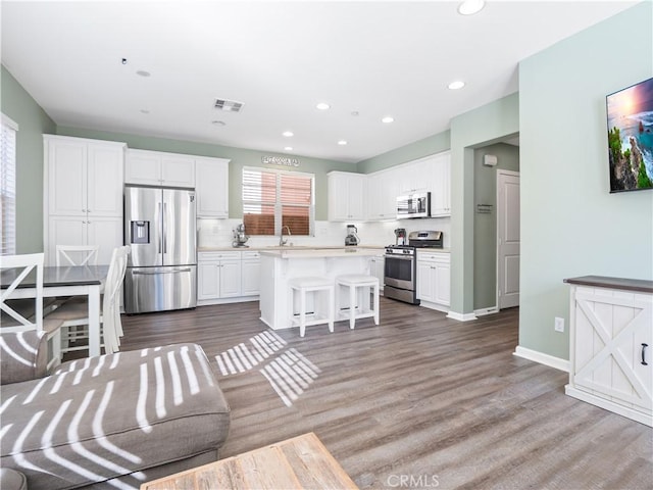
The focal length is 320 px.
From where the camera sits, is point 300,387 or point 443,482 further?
point 300,387

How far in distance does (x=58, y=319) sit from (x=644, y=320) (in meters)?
4.07

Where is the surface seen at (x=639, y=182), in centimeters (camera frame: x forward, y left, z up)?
(222, -216, 43)

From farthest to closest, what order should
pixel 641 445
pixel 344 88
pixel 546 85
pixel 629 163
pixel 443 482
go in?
pixel 344 88
pixel 546 85
pixel 629 163
pixel 641 445
pixel 443 482

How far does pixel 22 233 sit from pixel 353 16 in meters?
4.19

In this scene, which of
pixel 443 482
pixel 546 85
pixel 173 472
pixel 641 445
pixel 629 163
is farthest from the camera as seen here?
pixel 546 85

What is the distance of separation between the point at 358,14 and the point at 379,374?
9.32 ft

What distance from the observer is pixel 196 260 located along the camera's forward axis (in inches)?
205

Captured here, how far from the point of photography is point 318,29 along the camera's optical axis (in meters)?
2.60

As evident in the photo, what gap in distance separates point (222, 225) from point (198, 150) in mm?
1399

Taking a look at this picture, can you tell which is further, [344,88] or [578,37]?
[344,88]

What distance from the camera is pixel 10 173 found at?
3.41 meters

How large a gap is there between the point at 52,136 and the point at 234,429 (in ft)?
15.6

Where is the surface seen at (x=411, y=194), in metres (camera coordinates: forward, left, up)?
(5.71, -1.51, 0.89)

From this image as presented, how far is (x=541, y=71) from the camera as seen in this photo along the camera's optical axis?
2.93 meters

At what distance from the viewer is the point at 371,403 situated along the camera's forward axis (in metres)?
2.22

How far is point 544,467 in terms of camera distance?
5.34 feet

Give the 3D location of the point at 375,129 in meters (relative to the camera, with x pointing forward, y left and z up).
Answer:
(5.08, -0.78, 1.83)

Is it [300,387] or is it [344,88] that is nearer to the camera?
[300,387]

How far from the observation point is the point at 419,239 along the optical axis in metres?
5.62

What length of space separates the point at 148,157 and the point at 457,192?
4788 mm

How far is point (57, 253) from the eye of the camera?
3.92 metres

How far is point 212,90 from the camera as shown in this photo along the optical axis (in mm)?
3686
